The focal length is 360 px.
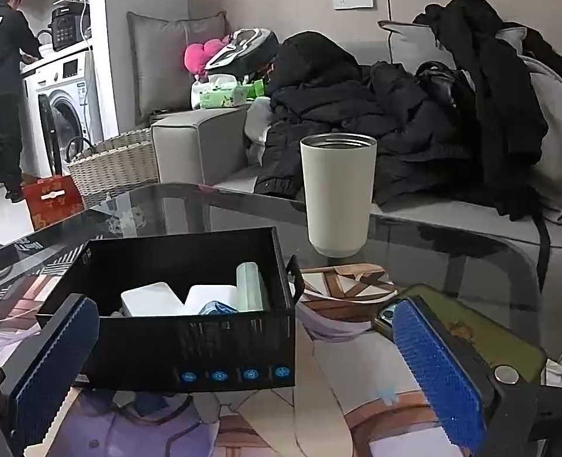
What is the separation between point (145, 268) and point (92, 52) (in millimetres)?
1447

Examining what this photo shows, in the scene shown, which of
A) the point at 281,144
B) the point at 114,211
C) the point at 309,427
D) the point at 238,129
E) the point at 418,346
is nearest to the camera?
the point at 418,346

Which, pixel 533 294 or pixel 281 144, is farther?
pixel 281 144

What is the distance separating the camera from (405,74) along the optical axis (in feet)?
2.864

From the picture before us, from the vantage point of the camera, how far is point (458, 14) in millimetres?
730

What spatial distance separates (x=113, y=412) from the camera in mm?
208

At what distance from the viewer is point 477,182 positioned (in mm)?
712

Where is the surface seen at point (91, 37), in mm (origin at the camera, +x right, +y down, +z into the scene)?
(-838, -850, 1280)

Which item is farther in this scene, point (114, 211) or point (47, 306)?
point (114, 211)

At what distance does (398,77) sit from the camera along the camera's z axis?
0.858 meters

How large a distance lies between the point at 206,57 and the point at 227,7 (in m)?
0.407

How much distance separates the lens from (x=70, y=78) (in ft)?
4.438

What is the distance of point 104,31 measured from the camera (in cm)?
120.2

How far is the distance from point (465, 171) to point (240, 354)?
2.237 ft

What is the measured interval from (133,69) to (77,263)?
140.2cm

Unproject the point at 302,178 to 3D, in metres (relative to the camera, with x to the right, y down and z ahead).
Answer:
(0.048, -0.112, 0.803)

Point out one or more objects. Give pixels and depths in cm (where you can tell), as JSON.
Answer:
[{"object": "black open box", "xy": [206, 344], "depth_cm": 21.0}, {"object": "cream tumbler", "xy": [338, 195], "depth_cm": 36.4}, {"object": "pale green tube", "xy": [250, 285], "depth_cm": 26.4}, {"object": "green-cased phone", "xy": [464, 332]}]

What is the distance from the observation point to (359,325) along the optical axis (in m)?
0.294
